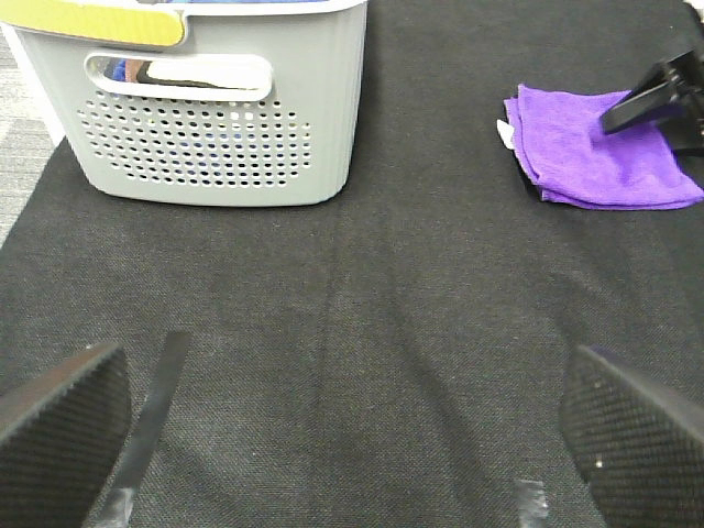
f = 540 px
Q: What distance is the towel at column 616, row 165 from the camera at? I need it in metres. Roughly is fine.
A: It's roughly 0.50m from the lens.
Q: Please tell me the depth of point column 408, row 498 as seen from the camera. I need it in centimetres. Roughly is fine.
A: It's 31cm away.
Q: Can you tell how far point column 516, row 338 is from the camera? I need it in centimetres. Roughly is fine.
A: It's roughly 39cm from the lens.
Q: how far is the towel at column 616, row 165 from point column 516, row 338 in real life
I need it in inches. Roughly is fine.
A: I get 9in.
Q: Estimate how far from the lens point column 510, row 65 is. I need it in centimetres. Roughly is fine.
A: It's roughly 61cm from the lens.
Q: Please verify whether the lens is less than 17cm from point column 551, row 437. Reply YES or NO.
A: NO.
